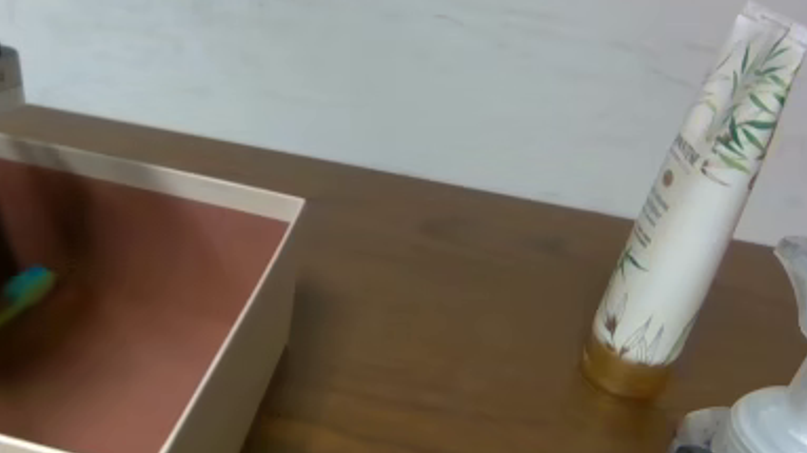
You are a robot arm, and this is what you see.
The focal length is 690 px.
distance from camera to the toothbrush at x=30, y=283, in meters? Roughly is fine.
0.40 meters

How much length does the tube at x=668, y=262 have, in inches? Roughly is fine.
8 inches

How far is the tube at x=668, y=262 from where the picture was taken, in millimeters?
335 millimeters

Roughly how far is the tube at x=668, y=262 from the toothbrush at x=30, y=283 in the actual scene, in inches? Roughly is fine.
14 inches

